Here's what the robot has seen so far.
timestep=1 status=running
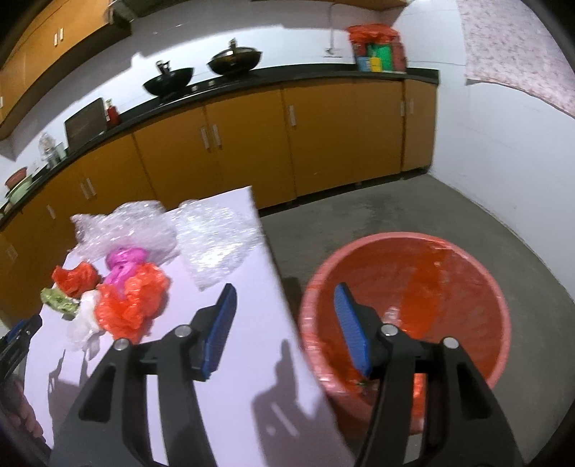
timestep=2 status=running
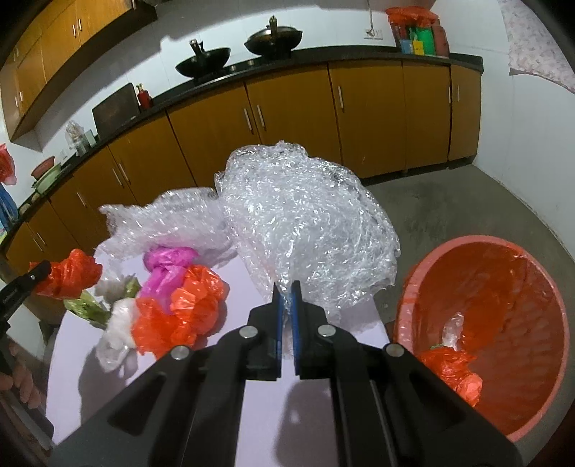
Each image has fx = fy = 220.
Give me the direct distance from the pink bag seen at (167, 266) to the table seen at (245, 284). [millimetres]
101
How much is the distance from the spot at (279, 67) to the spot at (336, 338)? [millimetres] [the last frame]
1013
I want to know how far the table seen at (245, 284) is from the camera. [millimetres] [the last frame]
258
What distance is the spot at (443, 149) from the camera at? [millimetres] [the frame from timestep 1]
1246
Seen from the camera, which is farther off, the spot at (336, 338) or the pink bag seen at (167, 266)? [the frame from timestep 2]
pink bag seen at (167, 266)
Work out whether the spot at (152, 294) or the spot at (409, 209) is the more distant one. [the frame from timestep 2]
spot at (409, 209)
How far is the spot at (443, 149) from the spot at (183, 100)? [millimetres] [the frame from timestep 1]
1701
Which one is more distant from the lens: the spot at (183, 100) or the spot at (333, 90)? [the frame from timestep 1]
spot at (333, 90)
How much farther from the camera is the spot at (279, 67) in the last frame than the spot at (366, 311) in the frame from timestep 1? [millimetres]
660
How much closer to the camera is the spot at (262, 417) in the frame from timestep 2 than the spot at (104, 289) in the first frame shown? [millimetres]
57
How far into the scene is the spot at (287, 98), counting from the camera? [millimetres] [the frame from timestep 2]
850
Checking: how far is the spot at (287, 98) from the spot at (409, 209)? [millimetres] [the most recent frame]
812
